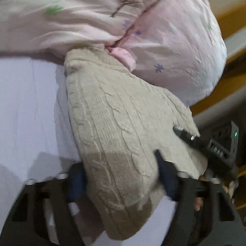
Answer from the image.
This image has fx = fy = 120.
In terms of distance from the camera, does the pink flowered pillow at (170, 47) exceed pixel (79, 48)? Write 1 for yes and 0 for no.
1

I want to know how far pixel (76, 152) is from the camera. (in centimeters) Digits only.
10.4

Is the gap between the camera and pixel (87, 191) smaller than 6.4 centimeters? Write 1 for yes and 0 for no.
0

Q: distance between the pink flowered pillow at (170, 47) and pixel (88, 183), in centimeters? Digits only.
27.9

